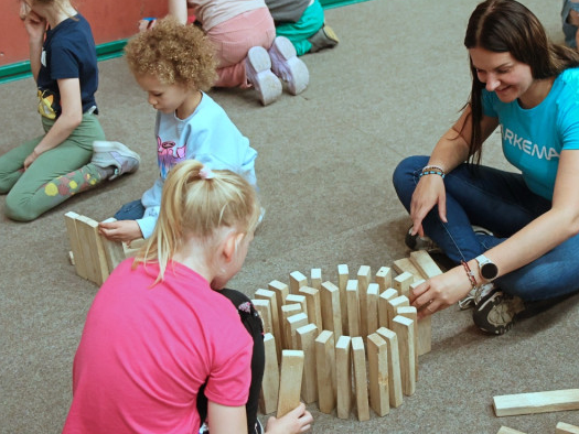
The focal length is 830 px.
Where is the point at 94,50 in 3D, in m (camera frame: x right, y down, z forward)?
(-0.75, -0.65, 3.27)

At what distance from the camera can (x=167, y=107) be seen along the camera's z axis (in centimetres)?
263

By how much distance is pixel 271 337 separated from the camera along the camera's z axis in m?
2.10

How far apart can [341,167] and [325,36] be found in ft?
4.80

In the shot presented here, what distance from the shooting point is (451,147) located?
272cm

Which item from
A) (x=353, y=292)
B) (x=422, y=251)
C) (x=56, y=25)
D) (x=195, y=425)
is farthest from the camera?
(x=56, y=25)

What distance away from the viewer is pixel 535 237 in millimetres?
2215

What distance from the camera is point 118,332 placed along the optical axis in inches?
66.5

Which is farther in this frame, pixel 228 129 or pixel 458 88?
pixel 458 88

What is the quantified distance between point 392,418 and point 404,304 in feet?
0.97

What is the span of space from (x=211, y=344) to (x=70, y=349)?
1018 millimetres

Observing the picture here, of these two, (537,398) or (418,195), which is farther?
(418,195)

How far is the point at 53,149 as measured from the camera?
3453mm

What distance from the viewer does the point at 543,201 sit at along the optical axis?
2.61 metres

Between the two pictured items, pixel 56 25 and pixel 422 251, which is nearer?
pixel 422 251

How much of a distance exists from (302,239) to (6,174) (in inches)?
52.5

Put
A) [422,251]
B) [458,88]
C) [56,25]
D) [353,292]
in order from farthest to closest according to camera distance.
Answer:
[458,88]
[56,25]
[422,251]
[353,292]

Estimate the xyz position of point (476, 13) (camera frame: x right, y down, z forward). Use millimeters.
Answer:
(514, -559, 2223)

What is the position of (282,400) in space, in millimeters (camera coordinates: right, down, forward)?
(-14, 456, 2097)

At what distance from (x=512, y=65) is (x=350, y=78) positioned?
2.13 metres

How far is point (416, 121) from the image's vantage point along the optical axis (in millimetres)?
3761

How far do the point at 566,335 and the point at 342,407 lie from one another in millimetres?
714

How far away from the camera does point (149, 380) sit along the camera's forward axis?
5.52ft
